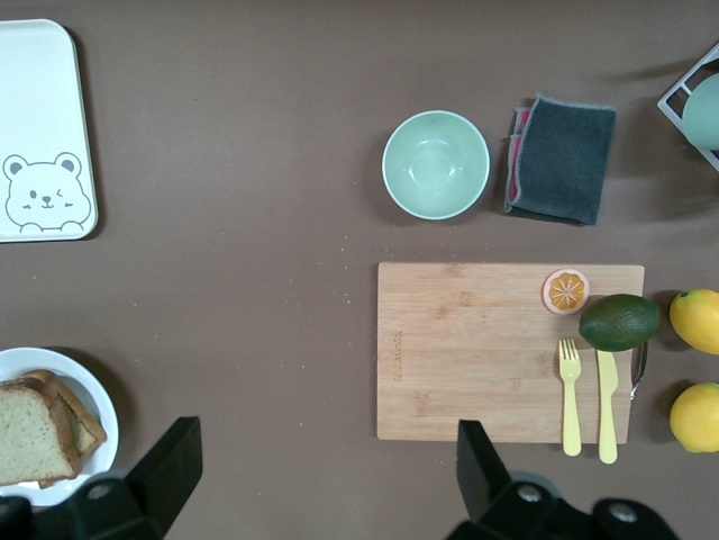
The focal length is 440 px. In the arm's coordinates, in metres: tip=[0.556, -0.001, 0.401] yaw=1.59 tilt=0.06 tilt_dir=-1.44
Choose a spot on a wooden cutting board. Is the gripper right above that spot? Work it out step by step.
Wooden cutting board: at (467, 334)
Spot straight below the gripper: (369, 279)
Offset right in the image ≈ 0.126 m
Offset up in the image ≈ -0.069 m
Image right, in the arm's axes = (cos(yaw), sin(yaw)) = (cos(1.59), sin(1.59)) = (-0.019, 1.000)
Image up, in the arm's axes = (-sin(yaw), cos(yaw)) = (-1.000, -0.019)
Move = offset right · image right + offset up · image up = 0.126 · (-0.019, 1.000) + (-0.069) · (-1.000, -0.019) = (0.067, 0.127) m
New position = tip + move = (0.556, -0.001) + (0.067, 0.127) = (0.623, 0.126) m
Length of the move = √(0.067² + 0.127²) = 0.144 m
Lined up (within 0.02 m)? 0.144 ≥ 0.02, so no
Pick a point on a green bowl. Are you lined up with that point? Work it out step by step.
Green bowl: at (435, 160)
Spot straight below the gripper: (369, 279)
Offset right in the image ≈ 0.082 m
Offset up in the image ≈ 0.148 m
Image right, in the arm's axes = (cos(yaw), sin(yaw)) = (cos(1.59), sin(1.59)) = (-0.019, 1.000)
Image up, in the arm's axes = (-sin(yaw), cos(yaw)) = (-1.000, -0.019)
Move = offset right · image right + offset up · image up = 0.082 · (-0.019, 1.000) + 0.148 · (-1.000, -0.019) = (-0.150, 0.079) m
New position = tip + move = (0.556, -0.001) + (-0.150, 0.079) = (0.406, 0.078) m
Length of the move = √((-0.150)² + 0.079²) = 0.170 m
Lined up (within 0.02 m)? 0.170 ≥ 0.02, so no
